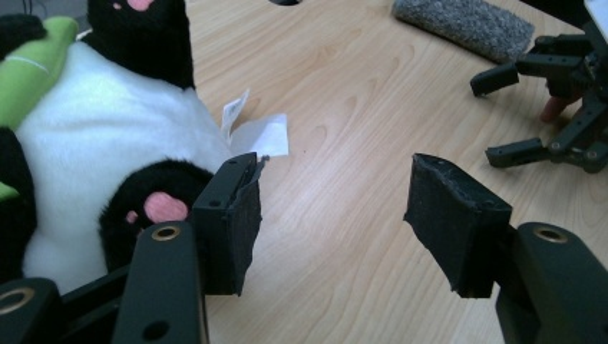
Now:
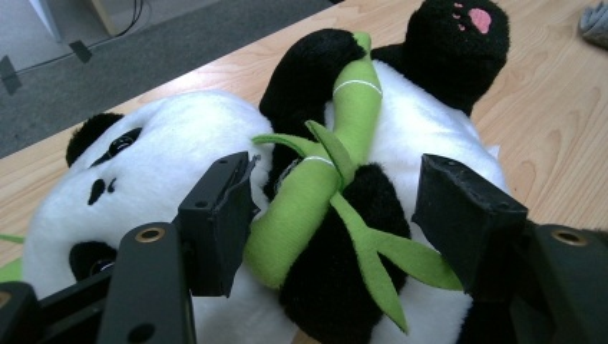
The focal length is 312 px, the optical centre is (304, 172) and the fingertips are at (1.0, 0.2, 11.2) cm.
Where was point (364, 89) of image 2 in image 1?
[16, 64]
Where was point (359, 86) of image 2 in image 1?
[11, 62]
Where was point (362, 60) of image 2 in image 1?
[40, 41]
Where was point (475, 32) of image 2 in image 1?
[128, 7]
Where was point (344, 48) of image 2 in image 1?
[15, 28]
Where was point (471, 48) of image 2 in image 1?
[125, 23]
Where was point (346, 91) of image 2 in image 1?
[2, 66]
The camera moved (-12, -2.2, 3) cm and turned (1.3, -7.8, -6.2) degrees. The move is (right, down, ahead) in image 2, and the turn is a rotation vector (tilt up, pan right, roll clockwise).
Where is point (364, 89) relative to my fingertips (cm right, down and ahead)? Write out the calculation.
In image 1: (16, 64)
Lens distortion: small
With the camera's turn undone = (16, 64) rotated by (-1.3, 7.8, 6.2) degrees = (99, 57)
Disparity in x = 99 − 364 = -265 px
Pixels from centre = 99 − 304 = -205 px
Depth = (focal length × move right − pixels from centre × move ahead) ÷ disparity = (312 × (-12) − (-205) × 3) ÷ (-265) = (-3744 − (-615)) ÷ (-265) = -3129 ÷ (-265) = 11.8 cm
Right of the camera = (x − centre x) × depth ÷ focal length = (364 − 304) × 11.8 ÷ 312 = 2.3 cm
Down from the camera = (y − centre y) × depth ÷ focal length = (89 − 172) × 11.8 ÷ 312 = -3.1 cm
From the fingertips = (right, down, depth) − fingertips = (2.3, -3.1, 11.8) − (1.0, 0.2, 11.2) = (1.3, -3.3, 0.6) cm
Between the fingers? no
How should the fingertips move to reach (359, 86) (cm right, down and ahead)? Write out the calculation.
In image 1: (11, 62)
Lens distortion: small
With the camera's turn undone = (11, 62) rotated by (-1.3, 7.8, 6.2) degrees = (95, 55)
Disparity in x = 95 − 359 = -264 px
Pixels from centre = 95 − 304 = -209 px
Depth = (focal length × move right − pixels from centre × move ahead) ÷ disparity = (312 × (-12) − (-209) × 3) ÷ (-264) = (-3744 − (-627)) ÷ (-264) = -3117 ÷ (-264) = 11.8 cm
Right of the camera = (x − centre x) × depth ÷ focal length = (359 − 304) × 11.8 ÷ 312 = 2.1 cm
Down from the camera = (y − centre y) × depth ÷ focal length = (86 − 172) × 11.8 ÷ 312 = -3.3 cm
From the fingertips = (right, down, depth) − fingertips = (2.1, -3.3, 11.8) − (1.0, 0.2, 11.2) = (1.1, -3.5, 0.6) cm
Between the fingers? no
